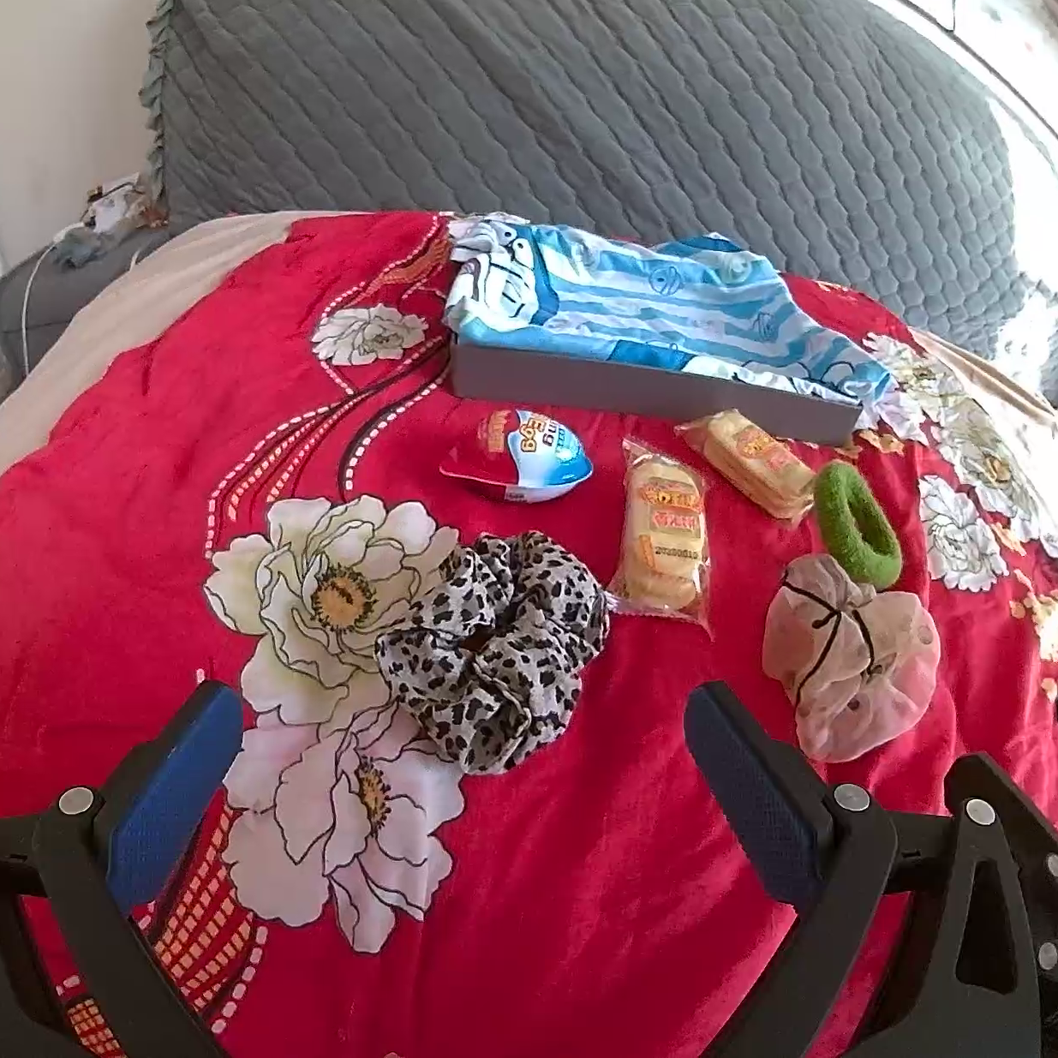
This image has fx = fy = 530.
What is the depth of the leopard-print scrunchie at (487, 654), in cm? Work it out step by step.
Actual size ≈ 6.7 cm
Edge pixels: (433, 591), (571, 712)
Size in the image = √((571 − 433)² + (712 − 591)²) = 184 px
Distance from the camera = focal length × actual size / size in the image = 530 × 6.7 / 184 = 19.3 cm
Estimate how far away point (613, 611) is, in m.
0.222
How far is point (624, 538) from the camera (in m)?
0.241
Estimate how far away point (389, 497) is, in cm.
27.8
